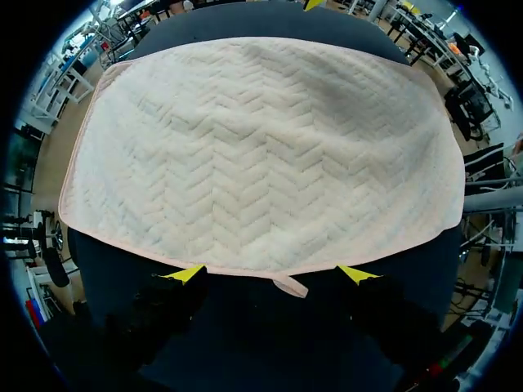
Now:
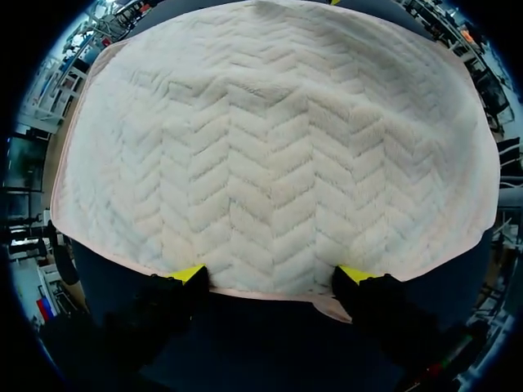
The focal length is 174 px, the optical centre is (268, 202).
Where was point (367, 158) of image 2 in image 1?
[308, 173]
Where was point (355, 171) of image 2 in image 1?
[298, 183]
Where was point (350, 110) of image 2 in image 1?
[297, 140]
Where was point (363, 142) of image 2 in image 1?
[305, 162]
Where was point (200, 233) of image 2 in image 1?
[192, 224]
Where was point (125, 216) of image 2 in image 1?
[135, 213]
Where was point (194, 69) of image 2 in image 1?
[190, 107]
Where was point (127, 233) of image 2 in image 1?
[136, 226]
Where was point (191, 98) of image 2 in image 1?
[188, 130]
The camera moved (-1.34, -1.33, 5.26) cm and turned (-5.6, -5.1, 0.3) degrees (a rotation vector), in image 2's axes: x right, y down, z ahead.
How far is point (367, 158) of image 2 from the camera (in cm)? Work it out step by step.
Match in image 1: (308, 173)
Lens distortion: too large to triangulate
Depth ≈ 9.6 cm
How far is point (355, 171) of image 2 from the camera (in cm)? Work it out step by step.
Match in image 1: (298, 183)
Lens distortion: too large to triangulate
Depth ≈ 9.7 cm
